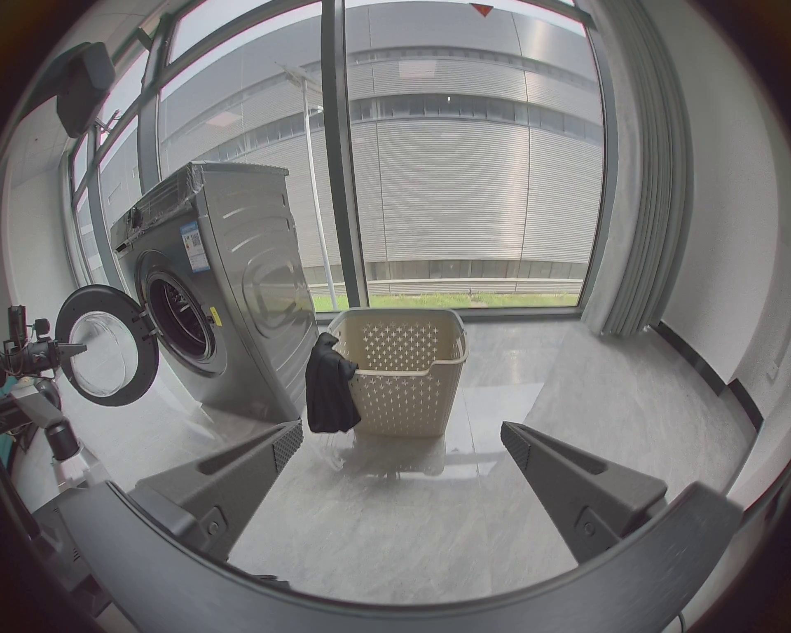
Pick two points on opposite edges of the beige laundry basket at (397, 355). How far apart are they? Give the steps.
Actual size ~ 40.5 cm
Edges: (397, 435), (398, 308)
Apparent size = sqrt((398 - 397)**2 + (435 - 308)**2) = 127 px
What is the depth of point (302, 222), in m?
1.024
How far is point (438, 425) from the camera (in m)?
0.590
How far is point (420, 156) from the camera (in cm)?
86.7
